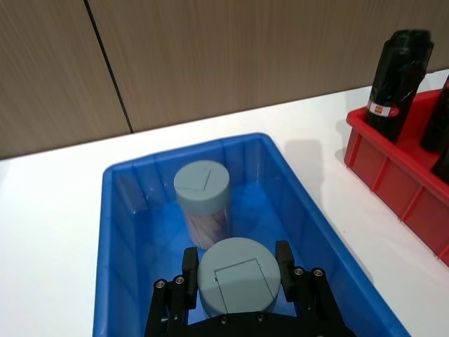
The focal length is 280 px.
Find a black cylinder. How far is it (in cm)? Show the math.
Location: (407, 50)
Edge pixels: (382, 133), (413, 30)
Size in pixels = sqrt((413 - 382)^2 + (133 - 30)^2) = 108 px
Actual size ≈ 10.3 cm
Depth = focal length * actual size / size in pixels = 280 * 10.3 / 108 = 26.7 cm
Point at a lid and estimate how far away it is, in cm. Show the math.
Location: (201, 182)
Edge pixels: (175, 187), (229, 187)
Size in pixels = 229 - 175 = 54 px
Actual size ≈ 4.4 cm
Depth = focal length * actual size / size in pixels = 280 * 4.4 / 54 = 22.8 cm
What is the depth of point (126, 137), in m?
0.434
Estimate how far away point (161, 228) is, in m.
0.292
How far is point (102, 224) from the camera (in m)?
0.214
